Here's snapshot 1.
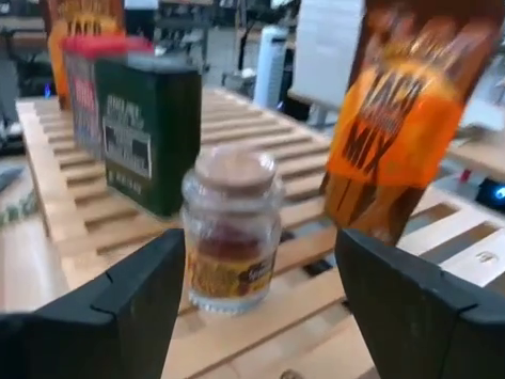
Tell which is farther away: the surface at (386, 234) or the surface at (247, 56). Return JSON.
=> {"result": "surface at (247, 56)"}
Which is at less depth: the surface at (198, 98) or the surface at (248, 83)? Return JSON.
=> {"result": "surface at (198, 98)"}
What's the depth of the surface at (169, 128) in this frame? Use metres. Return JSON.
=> {"result_m": 0.165}
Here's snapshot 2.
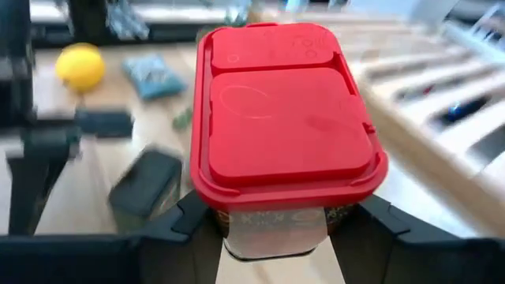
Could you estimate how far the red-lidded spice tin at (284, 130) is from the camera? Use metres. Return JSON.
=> {"result_m": 0.061}
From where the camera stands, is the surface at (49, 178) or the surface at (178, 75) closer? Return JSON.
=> {"result": "surface at (49, 178)"}
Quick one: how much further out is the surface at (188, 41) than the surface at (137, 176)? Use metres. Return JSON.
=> {"result_m": 0.327}
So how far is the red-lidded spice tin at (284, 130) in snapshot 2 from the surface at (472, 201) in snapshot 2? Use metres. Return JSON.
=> {"result_m": 0.134}
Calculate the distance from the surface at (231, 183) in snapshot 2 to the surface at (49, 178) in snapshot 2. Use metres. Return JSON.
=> {"result_m": 0.172}
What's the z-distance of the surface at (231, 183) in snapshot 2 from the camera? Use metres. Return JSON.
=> {"result_m": 0.057}
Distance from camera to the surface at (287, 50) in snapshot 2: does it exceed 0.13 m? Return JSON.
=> {"result": false}
